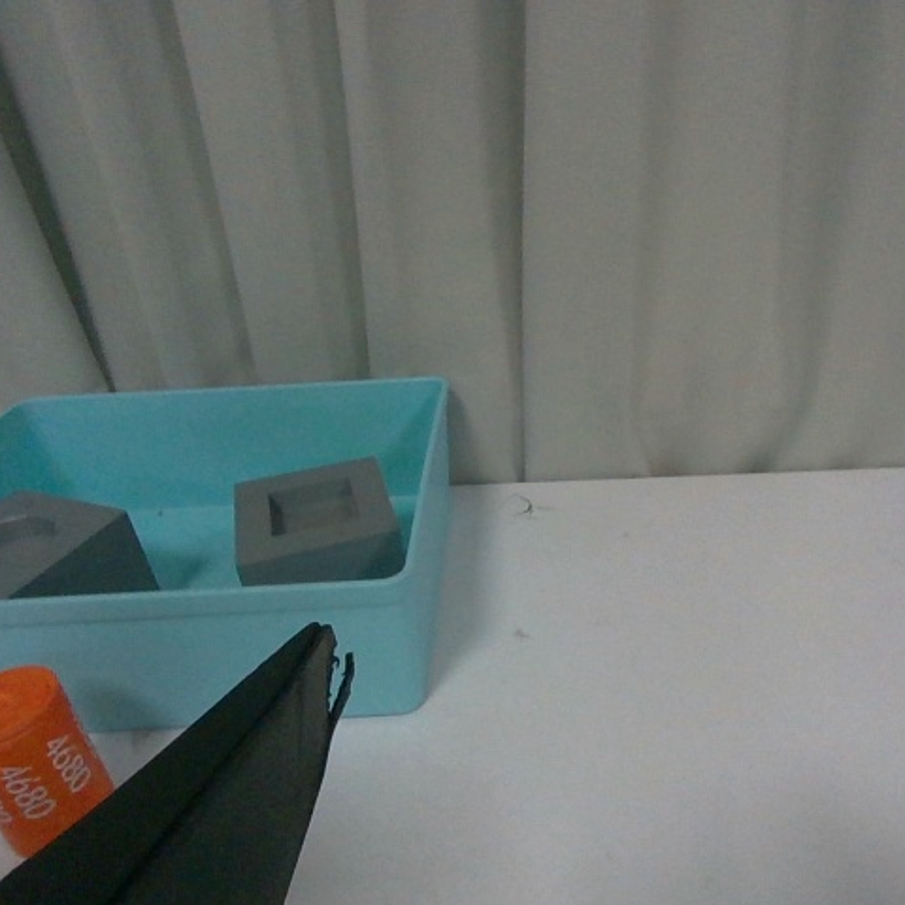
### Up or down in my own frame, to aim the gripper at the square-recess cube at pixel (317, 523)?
Down.

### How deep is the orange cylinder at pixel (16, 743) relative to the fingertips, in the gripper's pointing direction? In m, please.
0.135 m.

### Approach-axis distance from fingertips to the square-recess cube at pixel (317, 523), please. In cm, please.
29.5 cm.

